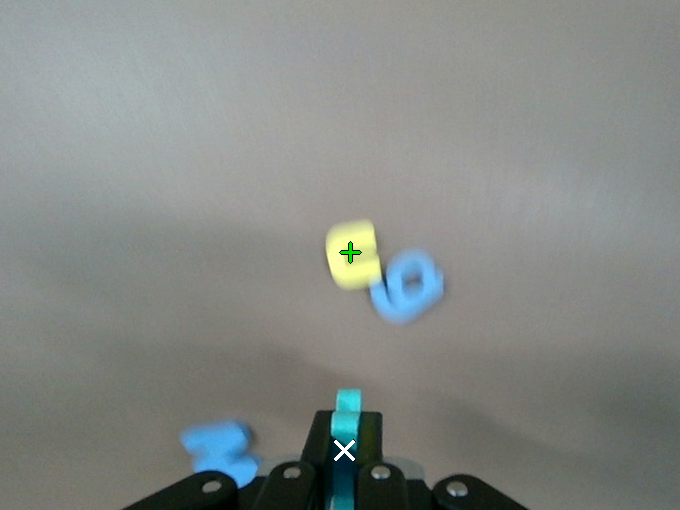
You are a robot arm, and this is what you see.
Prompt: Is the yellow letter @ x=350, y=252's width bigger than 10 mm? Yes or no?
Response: yes

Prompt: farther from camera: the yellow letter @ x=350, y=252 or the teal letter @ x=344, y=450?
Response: the yellow letter

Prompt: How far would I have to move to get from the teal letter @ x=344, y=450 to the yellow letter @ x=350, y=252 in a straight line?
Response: approximately 101 mm

